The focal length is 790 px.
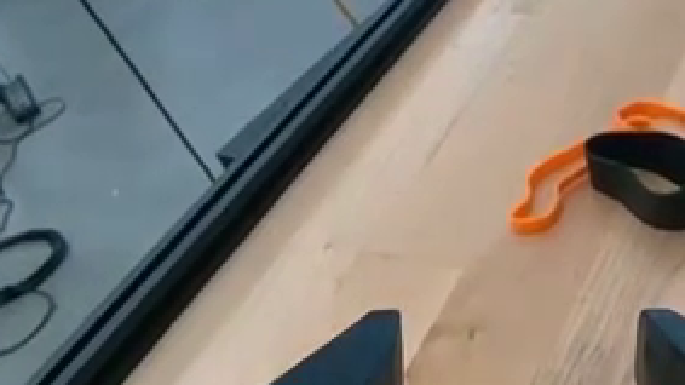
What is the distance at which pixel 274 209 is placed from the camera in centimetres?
37.7

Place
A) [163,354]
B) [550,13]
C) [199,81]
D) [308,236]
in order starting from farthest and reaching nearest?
[199,81]
[550,13]
[308,236]
[163,354]

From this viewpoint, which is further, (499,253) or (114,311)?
(114,311)

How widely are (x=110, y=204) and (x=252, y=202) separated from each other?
1949 mm

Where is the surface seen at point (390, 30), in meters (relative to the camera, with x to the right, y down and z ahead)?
(0.029, -0.093, 0.455)

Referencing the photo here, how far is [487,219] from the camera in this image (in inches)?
12.52

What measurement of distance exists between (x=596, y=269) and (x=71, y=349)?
203 millimetres

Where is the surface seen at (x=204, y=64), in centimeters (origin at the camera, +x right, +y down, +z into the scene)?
(-45.2, -42.9, 275.2)

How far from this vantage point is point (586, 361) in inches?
9.67

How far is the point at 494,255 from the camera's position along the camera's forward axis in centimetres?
30.0

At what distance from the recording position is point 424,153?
0.369 m

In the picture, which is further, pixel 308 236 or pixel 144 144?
pixel 144 144

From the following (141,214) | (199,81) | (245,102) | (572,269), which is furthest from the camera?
(199,81)

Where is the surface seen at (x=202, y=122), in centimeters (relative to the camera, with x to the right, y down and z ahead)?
(-40.8, -20.7, 243.6)

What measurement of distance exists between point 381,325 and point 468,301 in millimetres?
194

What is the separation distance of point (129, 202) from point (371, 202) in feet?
6.373

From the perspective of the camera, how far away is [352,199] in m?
0.362

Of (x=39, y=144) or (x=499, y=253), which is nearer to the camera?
(x=499, y=253)

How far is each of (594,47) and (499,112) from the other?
6.5 centimetres

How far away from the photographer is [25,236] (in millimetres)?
2237

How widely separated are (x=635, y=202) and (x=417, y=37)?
0.213 metres

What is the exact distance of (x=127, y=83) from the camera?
2.845 m

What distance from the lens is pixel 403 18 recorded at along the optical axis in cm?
46.3
